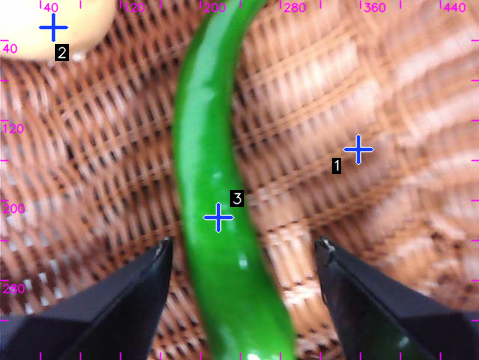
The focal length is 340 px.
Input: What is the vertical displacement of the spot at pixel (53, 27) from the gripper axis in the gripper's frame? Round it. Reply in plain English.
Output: Nudge it 0.08 meters up.
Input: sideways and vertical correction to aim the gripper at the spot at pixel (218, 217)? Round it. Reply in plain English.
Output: Move the gripper 0.01 meters left and 0.02 meters up.
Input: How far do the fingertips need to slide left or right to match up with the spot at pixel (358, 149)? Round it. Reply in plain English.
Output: About 0.05 meters right.
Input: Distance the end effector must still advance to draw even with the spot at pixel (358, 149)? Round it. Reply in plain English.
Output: About 0.02 meters.
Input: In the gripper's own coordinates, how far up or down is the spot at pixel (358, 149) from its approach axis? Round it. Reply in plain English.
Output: 0.03 meters up in the tool frame.
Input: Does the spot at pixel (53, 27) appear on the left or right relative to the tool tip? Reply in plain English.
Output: Going by the photo, left.
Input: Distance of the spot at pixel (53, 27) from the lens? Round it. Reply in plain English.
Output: It's about 0.10 meters away.
